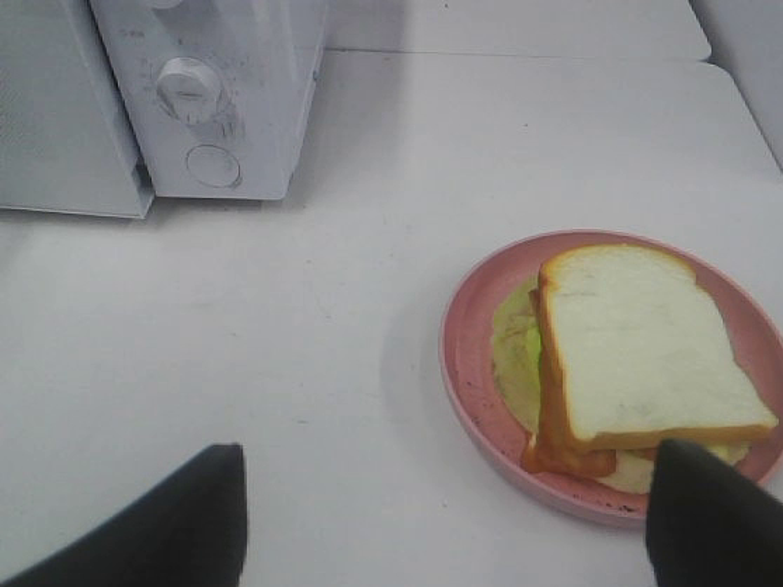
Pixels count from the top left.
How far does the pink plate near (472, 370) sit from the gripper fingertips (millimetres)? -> approx. 304 mm
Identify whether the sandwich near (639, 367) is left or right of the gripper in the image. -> right
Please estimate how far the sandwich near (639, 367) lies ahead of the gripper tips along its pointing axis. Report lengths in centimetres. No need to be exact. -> approx. 24 cm
